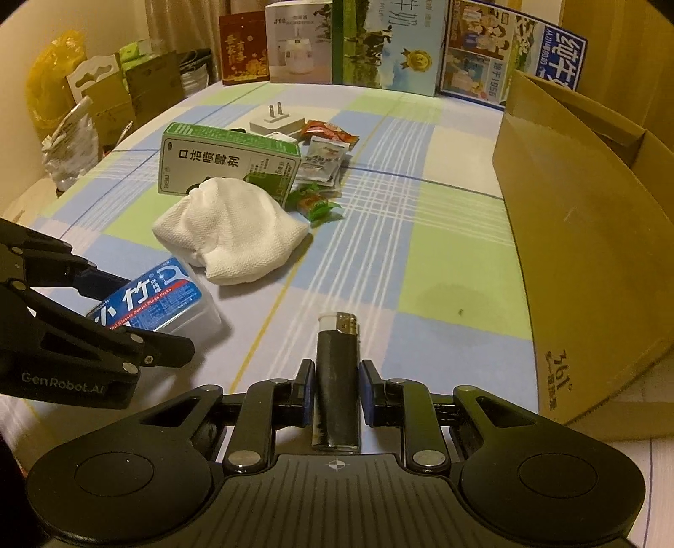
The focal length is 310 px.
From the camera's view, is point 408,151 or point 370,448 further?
point 408,151

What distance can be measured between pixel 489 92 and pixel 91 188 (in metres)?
0.70

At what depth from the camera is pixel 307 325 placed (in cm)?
19.5

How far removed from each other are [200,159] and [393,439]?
0.23 m

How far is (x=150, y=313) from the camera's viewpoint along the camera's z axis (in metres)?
0.16

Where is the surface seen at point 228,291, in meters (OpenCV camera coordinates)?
(-0.074, 0.001, 0.211)

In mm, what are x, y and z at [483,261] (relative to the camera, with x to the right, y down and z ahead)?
(119, -23, 232)

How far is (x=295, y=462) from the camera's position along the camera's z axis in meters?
0.06

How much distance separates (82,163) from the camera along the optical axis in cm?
80.3

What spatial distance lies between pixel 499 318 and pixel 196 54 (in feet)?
5.52

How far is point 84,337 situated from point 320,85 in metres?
0.61

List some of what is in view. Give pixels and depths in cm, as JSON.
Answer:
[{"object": "black lighter", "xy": [337, 371], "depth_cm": 13.5}, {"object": "white plug adapter", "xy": [276, 122], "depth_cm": 34.0}, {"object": "open cardboard box", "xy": [581, 253], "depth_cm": 13.2}]

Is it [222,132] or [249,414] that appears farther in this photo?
[222,132]

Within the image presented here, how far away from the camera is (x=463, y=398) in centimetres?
8.1

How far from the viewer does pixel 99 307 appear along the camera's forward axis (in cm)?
15.9

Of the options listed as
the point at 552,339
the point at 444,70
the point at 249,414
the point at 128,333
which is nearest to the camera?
the point at 249,414

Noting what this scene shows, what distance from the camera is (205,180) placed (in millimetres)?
231

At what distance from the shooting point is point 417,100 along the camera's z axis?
481 millimetres
